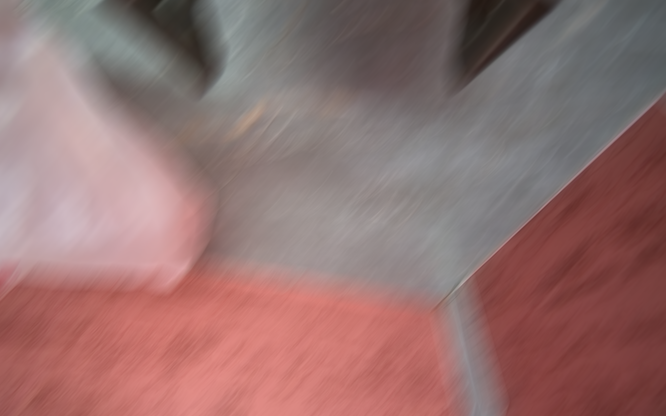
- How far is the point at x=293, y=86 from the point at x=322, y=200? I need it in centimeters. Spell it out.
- Twelve centimetres.
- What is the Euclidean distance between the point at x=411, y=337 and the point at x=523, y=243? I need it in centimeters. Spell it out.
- Twenty-three centimetres.
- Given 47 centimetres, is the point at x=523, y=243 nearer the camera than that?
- Yes.
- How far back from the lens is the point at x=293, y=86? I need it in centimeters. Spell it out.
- Nineteen centimetres.
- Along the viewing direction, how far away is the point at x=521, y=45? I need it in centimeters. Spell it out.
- Sixteen centimetres.
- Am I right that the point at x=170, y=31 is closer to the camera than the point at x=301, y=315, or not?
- Yes.
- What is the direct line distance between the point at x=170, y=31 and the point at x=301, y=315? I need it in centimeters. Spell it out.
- Forty-one centimetres.
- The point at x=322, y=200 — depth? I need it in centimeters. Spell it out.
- Twenty-seven centimetres.
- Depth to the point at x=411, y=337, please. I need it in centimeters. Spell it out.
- Forty-one centimetres.
